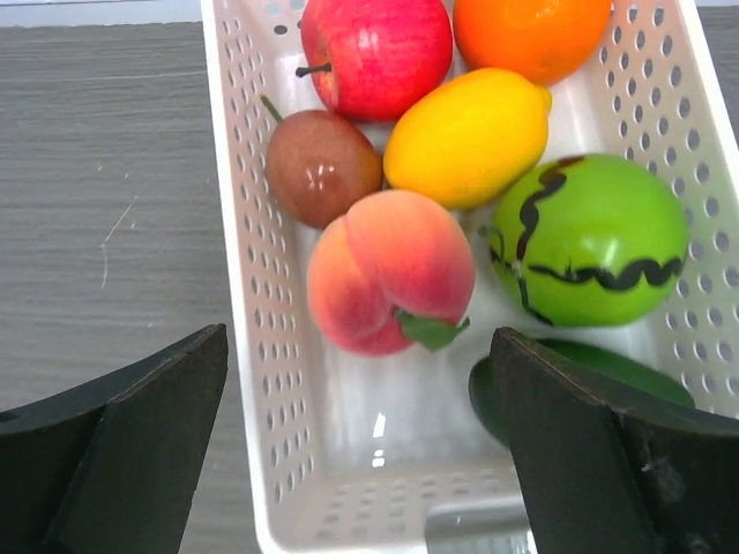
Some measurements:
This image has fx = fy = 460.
Q1. I'm curious how wide the peach is. Use inches.
A1. 3.1 inches

Q2. Between the peach at (x=390, y=262) and the green fruit at (x=589, y=237), how far is it (inches)?
A2. 3.2 inches

